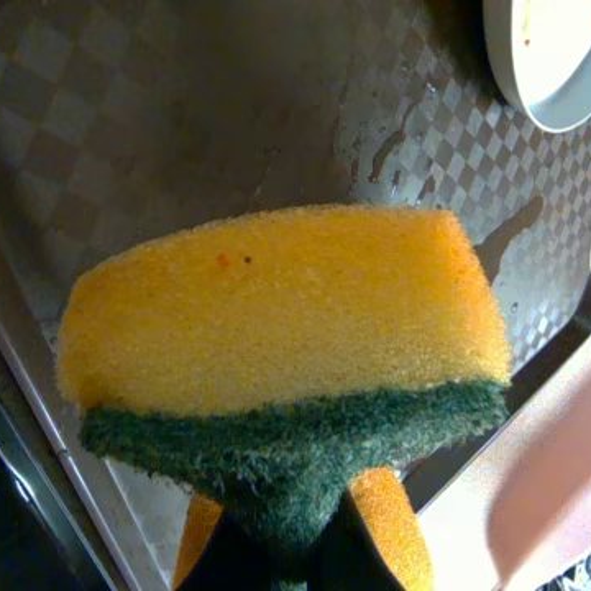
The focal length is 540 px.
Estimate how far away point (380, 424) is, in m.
0.070
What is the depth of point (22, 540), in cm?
17.4
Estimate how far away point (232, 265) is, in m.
0.070
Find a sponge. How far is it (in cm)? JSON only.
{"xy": [284, 350], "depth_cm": 6.8}
